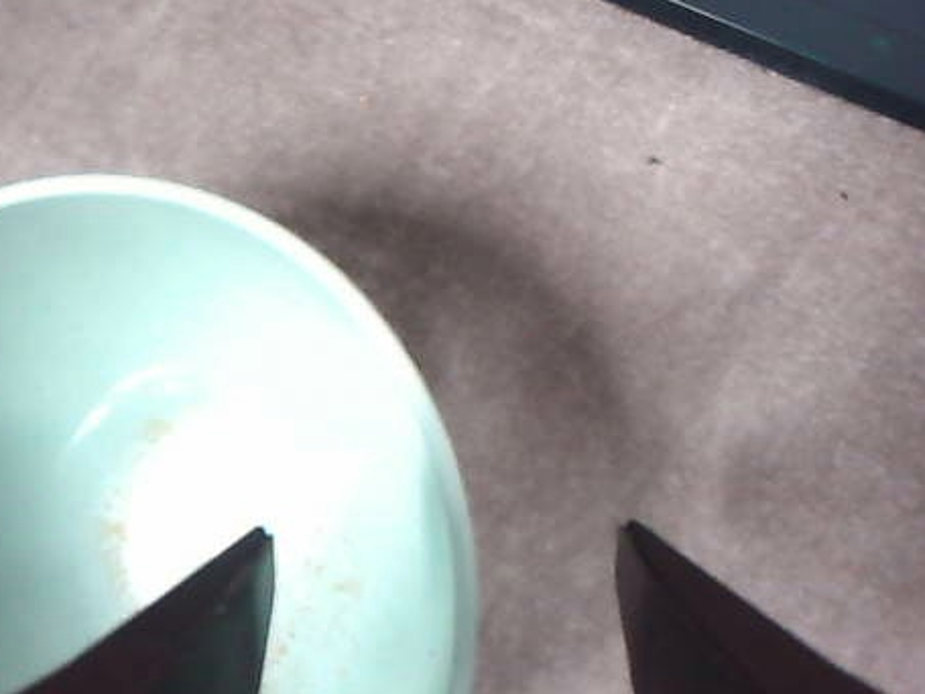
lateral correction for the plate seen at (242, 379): left
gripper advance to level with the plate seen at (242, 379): 6 cm
